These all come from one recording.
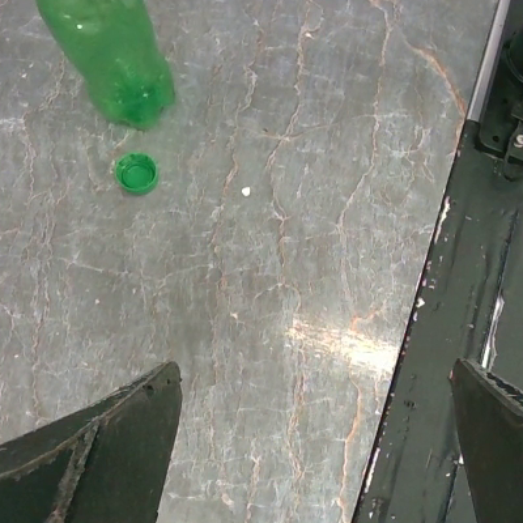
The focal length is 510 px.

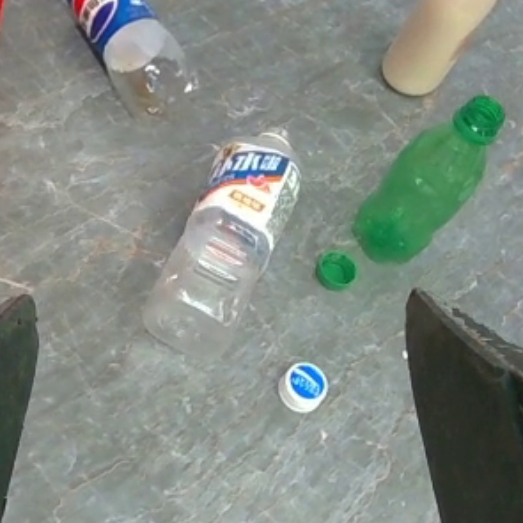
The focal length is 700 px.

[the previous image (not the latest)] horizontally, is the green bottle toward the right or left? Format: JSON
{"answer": "left"}
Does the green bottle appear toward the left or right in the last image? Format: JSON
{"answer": "right"}
